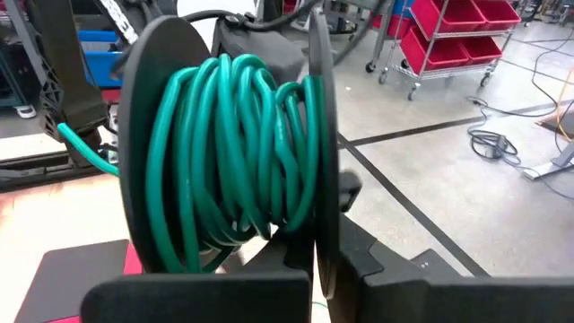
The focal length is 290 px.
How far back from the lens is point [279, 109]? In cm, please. 8.7 centimeters.
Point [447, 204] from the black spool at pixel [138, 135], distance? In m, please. 1.891 meters.
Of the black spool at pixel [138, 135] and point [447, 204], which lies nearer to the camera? The black spool at pixel [138, 135].
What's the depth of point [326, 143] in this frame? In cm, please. 7.2 centimeters.
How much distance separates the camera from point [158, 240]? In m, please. 0.078 meters.
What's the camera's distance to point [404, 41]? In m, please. 2.845 meters.
